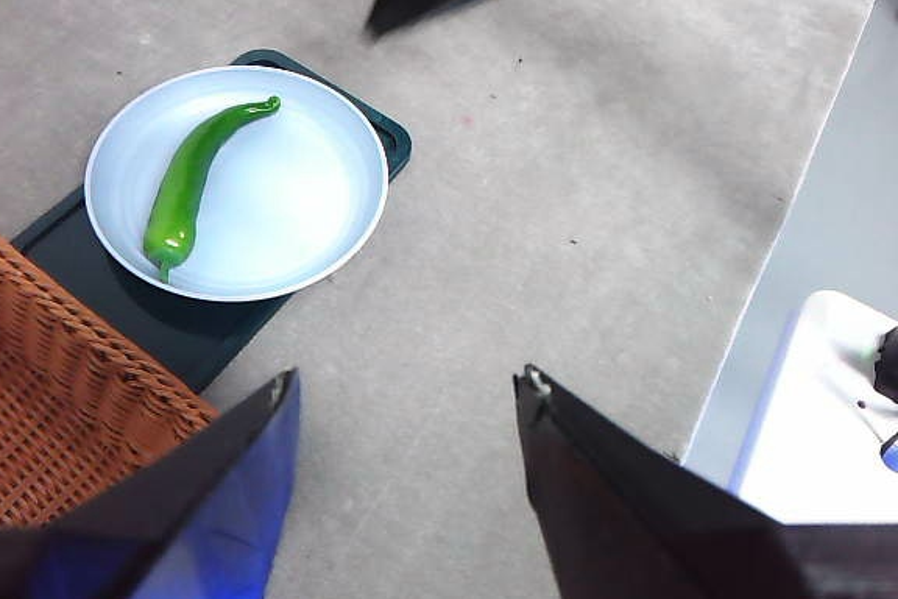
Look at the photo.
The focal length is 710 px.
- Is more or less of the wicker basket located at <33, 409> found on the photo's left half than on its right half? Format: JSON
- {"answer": "more"}
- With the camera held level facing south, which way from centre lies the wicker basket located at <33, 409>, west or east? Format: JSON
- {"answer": "east"}
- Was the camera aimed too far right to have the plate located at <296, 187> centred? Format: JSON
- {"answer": "yes"}
